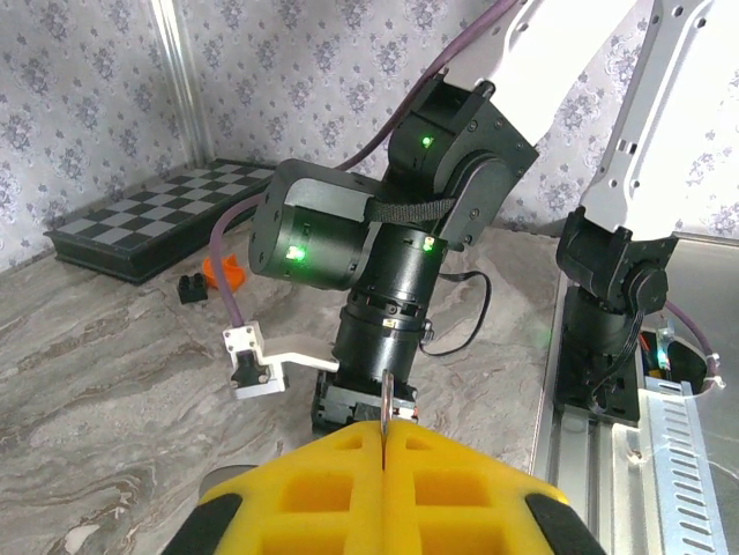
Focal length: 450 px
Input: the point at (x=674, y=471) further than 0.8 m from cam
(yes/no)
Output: No
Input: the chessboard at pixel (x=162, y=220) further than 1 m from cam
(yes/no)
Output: No
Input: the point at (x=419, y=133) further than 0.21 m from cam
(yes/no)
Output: Yes
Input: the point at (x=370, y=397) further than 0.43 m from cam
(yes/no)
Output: No
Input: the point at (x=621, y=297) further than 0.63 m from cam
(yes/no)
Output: No
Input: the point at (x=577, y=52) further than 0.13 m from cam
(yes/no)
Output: Yes
